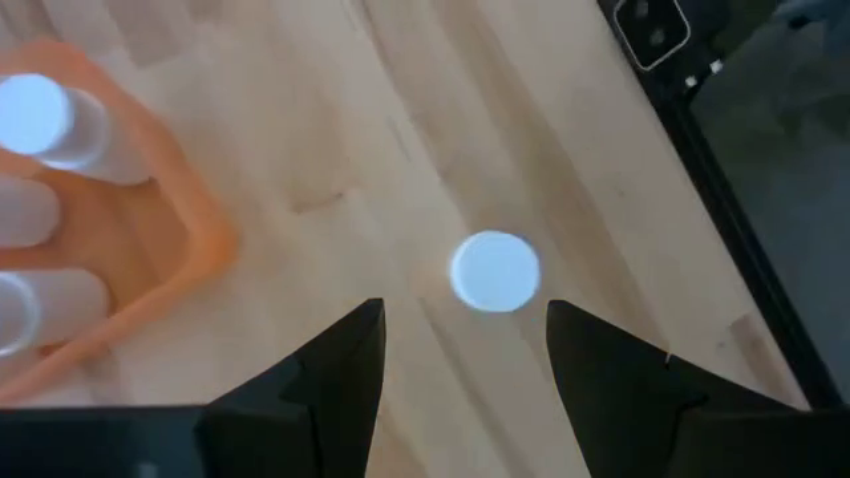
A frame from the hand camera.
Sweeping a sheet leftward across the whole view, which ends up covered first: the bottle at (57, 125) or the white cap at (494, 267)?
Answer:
the white cap
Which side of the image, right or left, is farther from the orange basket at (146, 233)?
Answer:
right
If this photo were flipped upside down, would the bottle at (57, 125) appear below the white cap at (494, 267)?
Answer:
yes
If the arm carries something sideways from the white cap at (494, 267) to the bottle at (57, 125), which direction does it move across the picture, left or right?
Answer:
left
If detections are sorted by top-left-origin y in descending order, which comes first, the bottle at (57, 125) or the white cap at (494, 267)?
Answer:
the white cap
